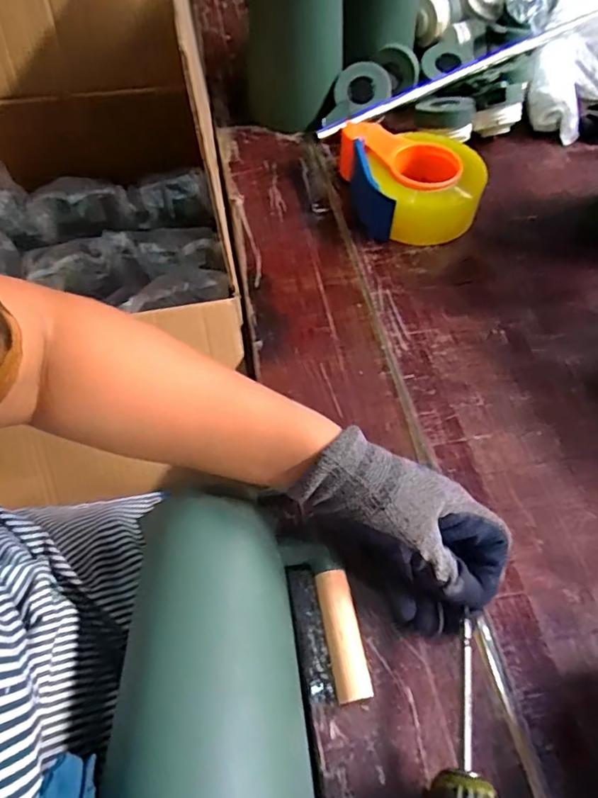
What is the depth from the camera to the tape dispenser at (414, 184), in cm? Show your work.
Edges: (340, 174), (488, 174)
Real span parallel to the image plane ≈ 17.1 cm
Span in pixels = 488 - 340 = 148 px
Focal length ≈ 530 px
Distance = focal length × real span / span in pixels = 530 × 17.1 / 148 = 61.2 cm
